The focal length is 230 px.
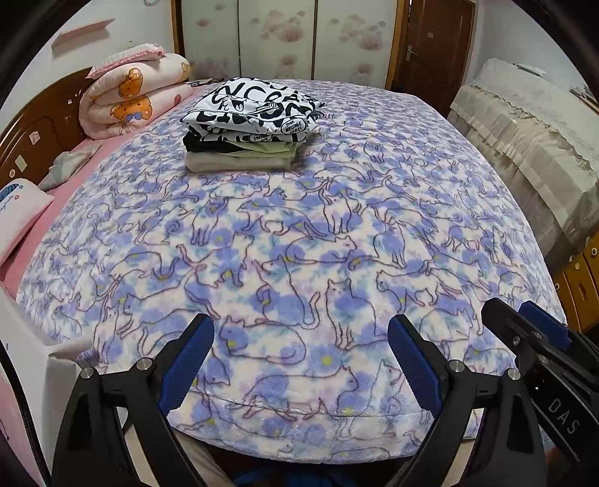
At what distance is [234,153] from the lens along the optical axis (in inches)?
18.73

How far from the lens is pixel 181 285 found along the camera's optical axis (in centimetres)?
31.8

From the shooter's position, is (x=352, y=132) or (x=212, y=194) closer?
(x=212, y=194)

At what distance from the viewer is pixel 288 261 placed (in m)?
0.350

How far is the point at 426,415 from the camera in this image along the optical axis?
21.4 centimetres

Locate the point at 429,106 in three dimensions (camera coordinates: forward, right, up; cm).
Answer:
(99.8, 77.5, 87.3)

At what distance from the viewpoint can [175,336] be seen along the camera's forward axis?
0.885 ft

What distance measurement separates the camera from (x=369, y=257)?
0.356 m

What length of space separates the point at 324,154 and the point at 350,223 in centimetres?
24.2

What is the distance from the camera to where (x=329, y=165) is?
1.694ft

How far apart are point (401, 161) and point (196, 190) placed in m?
0.521

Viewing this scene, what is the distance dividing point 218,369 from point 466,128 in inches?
77.98

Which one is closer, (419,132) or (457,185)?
(457,185)

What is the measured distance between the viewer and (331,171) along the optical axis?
19.77 inches

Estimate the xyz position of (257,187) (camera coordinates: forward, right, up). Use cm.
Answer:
(45.6, -8.4, 13.8)

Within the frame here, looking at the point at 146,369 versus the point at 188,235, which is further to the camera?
the point at 188,235

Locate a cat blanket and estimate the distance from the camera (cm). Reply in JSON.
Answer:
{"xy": [337, 240], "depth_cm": 37.7}

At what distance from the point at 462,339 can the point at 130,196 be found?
743 millimetres
